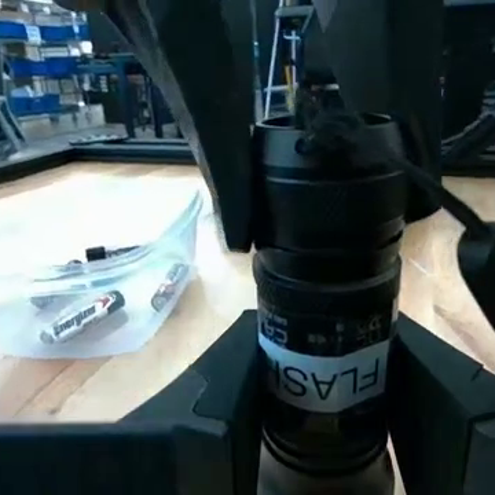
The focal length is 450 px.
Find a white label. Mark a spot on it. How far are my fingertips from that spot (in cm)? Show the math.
Where the fingertips would meet: at (321, 330), depth ≈ 11.0 cm
White label: at (321, 384), depth ≈ 8.0 cm
Forward = object depth - fingertip depth = 8.0 - 11.0 = -3.0 cm
Right of the fingertips ≈ -0.3 cm
Down from the fingertips ≈ 0.5 cm
Total distance = √(forward² + right² + down²) = √((-3.0)² + (-0.3)² + 0.5²) = 3.1 cm
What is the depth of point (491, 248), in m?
0.063
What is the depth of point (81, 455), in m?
0.036
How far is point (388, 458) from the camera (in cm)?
9.5
